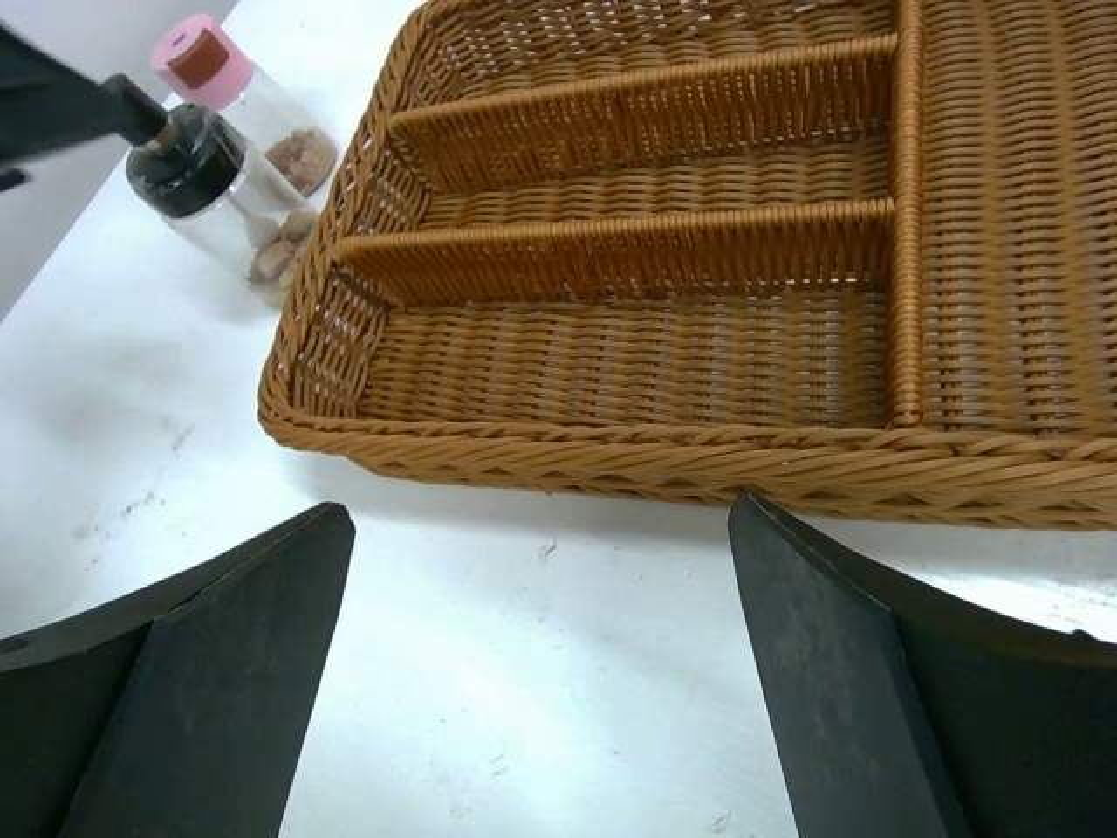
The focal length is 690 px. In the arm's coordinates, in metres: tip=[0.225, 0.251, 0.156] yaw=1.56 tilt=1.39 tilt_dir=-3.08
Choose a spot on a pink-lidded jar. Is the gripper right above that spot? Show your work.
Pink-lidded jar: pixel (196, 56)
Spot straight below the gripper: (682, 638)
Gap right in the picture ≈ -0.224 m
Gap up in the picture ≈ 0.323 m
Picture right, in the arm's axes = (cos(yaw), sin(yaw)) = (cos(1.56), sin(1.56)) = (0.011, 1.000)
Picture up, in the arm's axes = (-sin(yaw), cos(yaw)) = (-1.000, 0.011)
Move = gap right · picture right + gap up · picture up = -0.224 · (0.011, 1.000) + 0.323 · (-1.000, 0.011) = (-0.325, -0.220) m
New position = tip + move = (0.225, 0.251) + (-0.325, -0.220) = (-0.100, 0.031) m
Length of the move = √((-0.325)² + (-0.220)²) = 0.392 m
Lined up (within 0.02 m)? 0.392 ≥ 0.02, so no
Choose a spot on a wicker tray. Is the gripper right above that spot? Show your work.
Wicker tray: pixel (660, 248)
Spot straight below the gripper: (682, 638)
Gap right in the picture ≈ 0.017 m (as if seen from straight overhead; perspective puts the point's pixel left of the landing spot)
Gap up in the picture ≈ 0.145 m
Picture right, in the arm's axes = (cos(yaw), sin(yaw)) = (cos(1.56), sin(1.56)) = (0.011, 1.000)
Picture up, in the arm's axes = (-sin(yaw), cos(yaw)) = (-1.000, 0.011)
Move = gap right · picture right + gap up · picture up = 0.017 · (0.011, 1.000) + 0.145 · (-1.000, 0.011) = (-0.145, 0.019) m
New position = tip + move = (0.225, 0.251) + (-0.145, 0.019) = (0.080, 0.270) m
Length of the move = √((-0.145)² + 0.019²) = 0.146 m
Lined up (within 0.02 m)? 0.146 ≥ 0.02, so no
